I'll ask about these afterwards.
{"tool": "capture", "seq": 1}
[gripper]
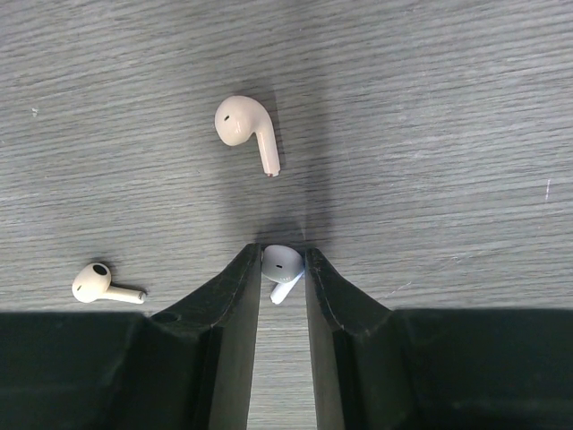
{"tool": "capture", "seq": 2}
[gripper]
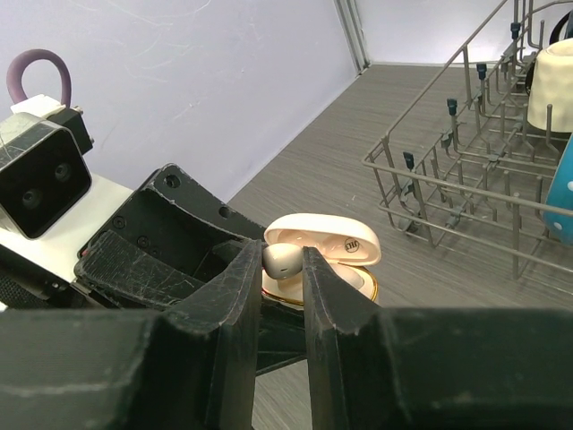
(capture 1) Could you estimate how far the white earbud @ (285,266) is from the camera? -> 0.144 m from the camera.
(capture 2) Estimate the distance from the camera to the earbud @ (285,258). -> The camera is 0.145 m from the earbud @ (285,258).
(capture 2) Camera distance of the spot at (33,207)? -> Its depth is about 0.150 m.
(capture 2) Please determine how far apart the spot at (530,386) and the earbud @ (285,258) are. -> About 0.118 m.
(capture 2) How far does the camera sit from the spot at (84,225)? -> Roughly 0.167 m.
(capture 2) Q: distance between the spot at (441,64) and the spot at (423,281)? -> About 0.525 m.
